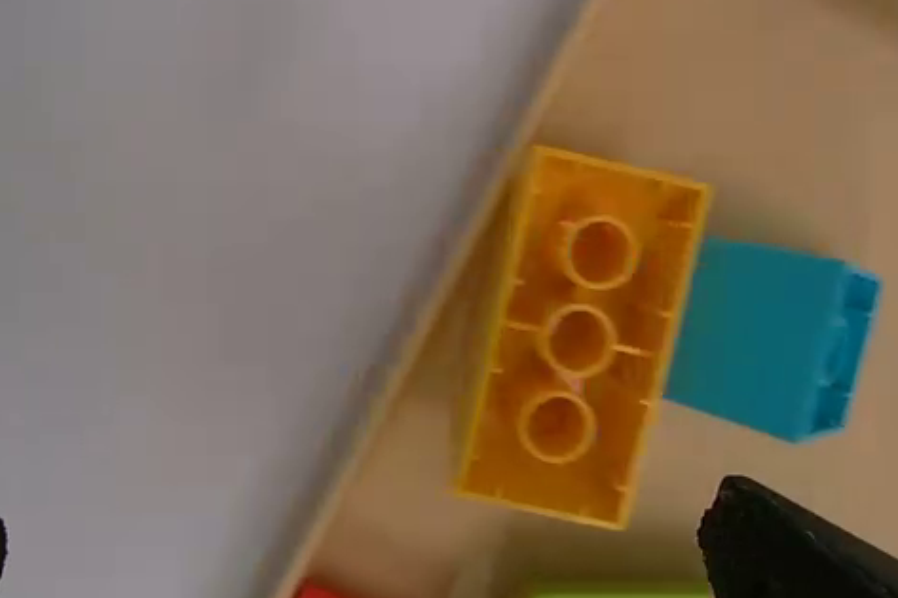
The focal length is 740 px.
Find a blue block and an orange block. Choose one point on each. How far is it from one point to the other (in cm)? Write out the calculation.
Blue block: at (766, 336), depth: about 13.2 cm
Orange block: at (578, 340), depth: about 13.8 cm
Difference across the image: about 3.2 cm
Depth difference = 13.8 - 13.2 = 0.6 cm
Total distance = sqrt(difference across the image^2 + depth difference^2) = sqrt(3.2^2 + 0.6^2) = 3.3 cm
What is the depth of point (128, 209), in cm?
15.9
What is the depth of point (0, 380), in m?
0.162
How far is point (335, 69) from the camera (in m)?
0.155
